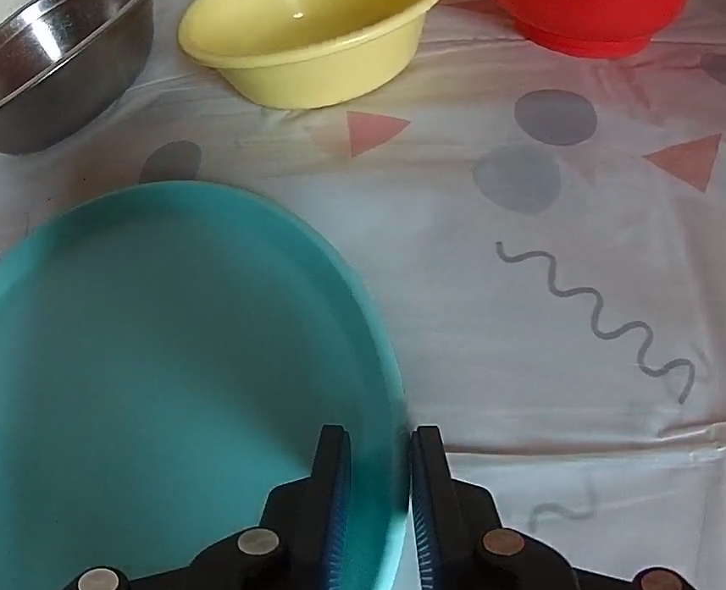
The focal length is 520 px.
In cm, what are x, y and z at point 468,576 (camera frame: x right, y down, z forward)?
(1.6, 4.4, 7.1)

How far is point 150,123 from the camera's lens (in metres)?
0.227

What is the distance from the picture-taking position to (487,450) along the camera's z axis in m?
0.125

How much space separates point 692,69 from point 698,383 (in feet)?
0.490

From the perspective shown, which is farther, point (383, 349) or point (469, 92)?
point (469, 92)

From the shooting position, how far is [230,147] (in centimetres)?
20.2

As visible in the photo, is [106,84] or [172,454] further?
[106,84]

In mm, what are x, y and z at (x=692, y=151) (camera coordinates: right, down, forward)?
(121, -54, 159)

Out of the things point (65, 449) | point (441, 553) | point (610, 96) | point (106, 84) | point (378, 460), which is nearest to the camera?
point (441, 553)

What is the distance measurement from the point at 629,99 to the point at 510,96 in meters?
0.049

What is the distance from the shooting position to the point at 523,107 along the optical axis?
18.3 cm

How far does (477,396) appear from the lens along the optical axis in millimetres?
132

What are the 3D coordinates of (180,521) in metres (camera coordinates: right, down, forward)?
(-0.050, 0.062, 0.127)

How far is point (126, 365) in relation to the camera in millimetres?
157

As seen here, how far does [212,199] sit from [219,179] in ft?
0.055

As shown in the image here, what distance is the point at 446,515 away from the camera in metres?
0.085

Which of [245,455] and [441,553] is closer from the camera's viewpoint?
[441,553]

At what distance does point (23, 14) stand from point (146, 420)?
313 millimetres

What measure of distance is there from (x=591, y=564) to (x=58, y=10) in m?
0.408

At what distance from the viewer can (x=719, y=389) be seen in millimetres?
118

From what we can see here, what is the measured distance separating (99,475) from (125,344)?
45mm

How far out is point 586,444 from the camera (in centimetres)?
11.9

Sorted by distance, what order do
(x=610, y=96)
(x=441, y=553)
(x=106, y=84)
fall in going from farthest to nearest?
(x=106, y=84)
(x=610, y=96)
(x=441, y=553)
